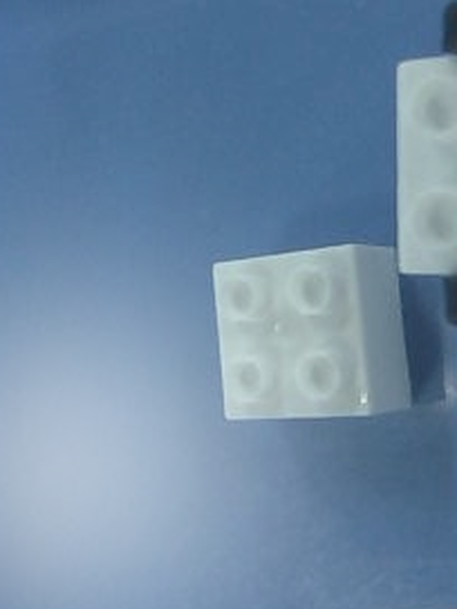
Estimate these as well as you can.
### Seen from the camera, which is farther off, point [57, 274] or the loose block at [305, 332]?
point [57, 274]

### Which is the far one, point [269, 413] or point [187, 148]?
point [187, 148]

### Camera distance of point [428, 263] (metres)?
0.154 m

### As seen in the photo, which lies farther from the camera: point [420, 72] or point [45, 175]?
point [45, 175]

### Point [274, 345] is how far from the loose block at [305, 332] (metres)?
0.007 m

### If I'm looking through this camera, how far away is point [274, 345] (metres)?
0.204 m

